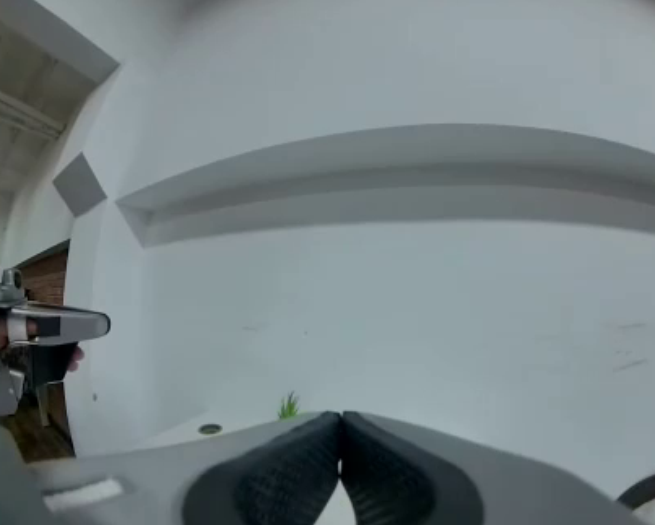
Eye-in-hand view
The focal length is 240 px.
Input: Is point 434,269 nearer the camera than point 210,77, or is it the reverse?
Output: Point 434,269
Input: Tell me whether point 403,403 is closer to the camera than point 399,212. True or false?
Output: True
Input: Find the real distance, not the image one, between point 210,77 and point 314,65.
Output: 43.4cm
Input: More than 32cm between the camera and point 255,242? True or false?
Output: True
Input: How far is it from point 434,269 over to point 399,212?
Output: 17.4cm
